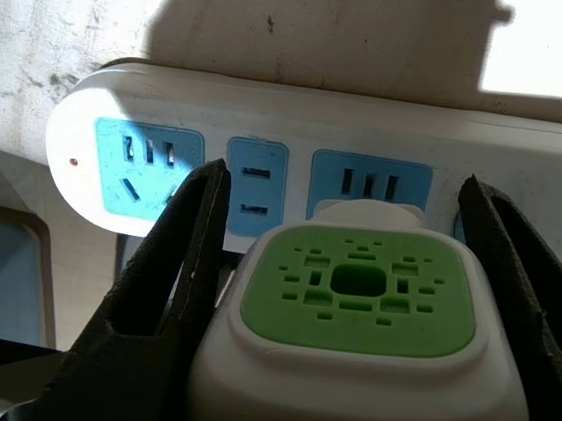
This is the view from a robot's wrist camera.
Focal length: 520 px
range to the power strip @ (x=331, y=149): 16.4 cm
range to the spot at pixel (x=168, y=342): 7.7 cm
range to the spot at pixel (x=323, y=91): 17.8 cm
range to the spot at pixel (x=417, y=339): 7.4 cm
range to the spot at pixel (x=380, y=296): 8.1 cm
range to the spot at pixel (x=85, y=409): 6.6 cm
